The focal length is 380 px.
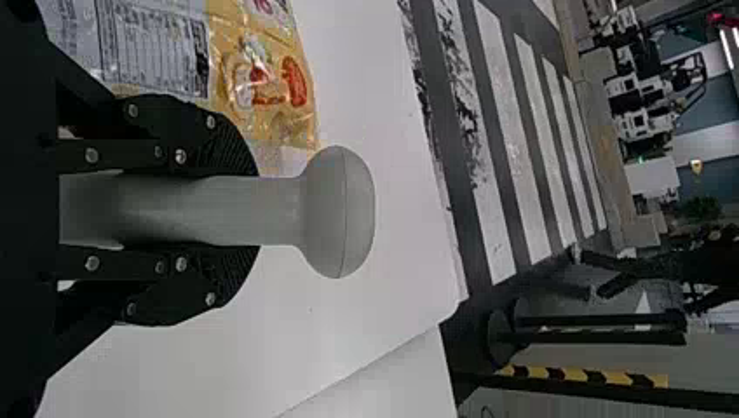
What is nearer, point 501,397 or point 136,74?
point 136,74

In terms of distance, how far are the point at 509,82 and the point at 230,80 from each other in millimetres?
3568

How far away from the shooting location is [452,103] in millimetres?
2440

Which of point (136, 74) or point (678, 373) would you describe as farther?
point (678, 373)

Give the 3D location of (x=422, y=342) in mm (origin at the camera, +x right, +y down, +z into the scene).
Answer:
(70, 201, 561)

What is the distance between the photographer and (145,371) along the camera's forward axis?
259 millimetres

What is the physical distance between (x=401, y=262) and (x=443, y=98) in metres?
2.048

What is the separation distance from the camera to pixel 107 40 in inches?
8.68

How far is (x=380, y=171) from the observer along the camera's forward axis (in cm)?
49.4

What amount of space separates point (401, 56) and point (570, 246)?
12.576 ft

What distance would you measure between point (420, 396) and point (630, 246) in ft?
20.405

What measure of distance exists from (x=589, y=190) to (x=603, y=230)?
636 millimetres

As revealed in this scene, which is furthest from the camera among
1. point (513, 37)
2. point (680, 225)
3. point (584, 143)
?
point (680, 225)

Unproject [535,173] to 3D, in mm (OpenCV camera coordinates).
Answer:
(1466, -312, 3451)

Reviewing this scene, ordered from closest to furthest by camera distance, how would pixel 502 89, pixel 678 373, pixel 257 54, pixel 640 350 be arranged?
1. pixel 257 54
2. pixel 678 373
3. pixel 640 350
4. pixel 502 89

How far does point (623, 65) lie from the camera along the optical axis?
753.5 centimetres

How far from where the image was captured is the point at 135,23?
0.235 meters

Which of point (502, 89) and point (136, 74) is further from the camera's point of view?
point (502, 89)

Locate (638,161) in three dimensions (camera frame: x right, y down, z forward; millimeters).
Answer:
(5200, -916, 7417)

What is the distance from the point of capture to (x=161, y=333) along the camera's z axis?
0.889ft

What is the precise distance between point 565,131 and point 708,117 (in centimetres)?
1067.8

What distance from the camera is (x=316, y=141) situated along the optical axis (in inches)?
14.54

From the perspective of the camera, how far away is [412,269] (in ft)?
1.651
